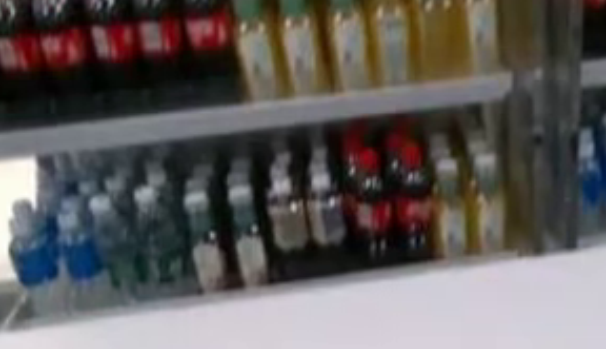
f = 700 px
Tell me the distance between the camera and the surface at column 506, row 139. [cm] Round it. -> 124 centimeters or so.
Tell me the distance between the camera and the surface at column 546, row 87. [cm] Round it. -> 104 centimeters or so.
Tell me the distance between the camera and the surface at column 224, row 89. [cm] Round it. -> 117 centimeters or so.
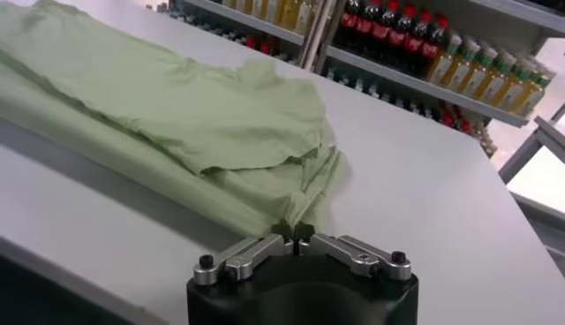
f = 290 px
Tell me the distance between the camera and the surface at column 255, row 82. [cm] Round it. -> 47 centimeters or so.
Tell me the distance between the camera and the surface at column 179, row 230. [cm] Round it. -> 24 centimeters or so.
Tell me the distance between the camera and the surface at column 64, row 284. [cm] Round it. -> 20 centimeters or so.
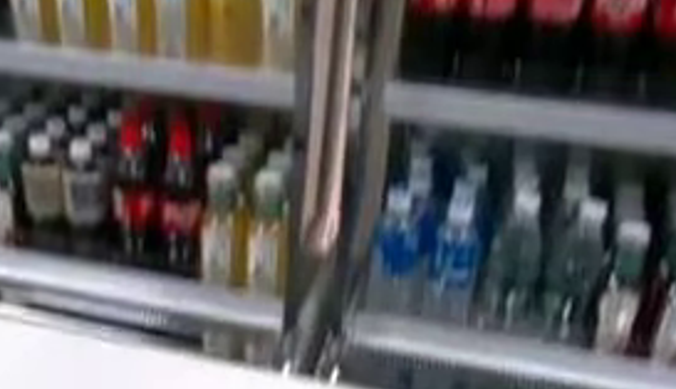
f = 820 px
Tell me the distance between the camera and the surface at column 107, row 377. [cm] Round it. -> 38 centimeters or so.
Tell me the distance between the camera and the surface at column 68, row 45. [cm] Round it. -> 113 centimeters or so.
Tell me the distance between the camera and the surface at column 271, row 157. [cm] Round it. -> 120 centimeters or so.
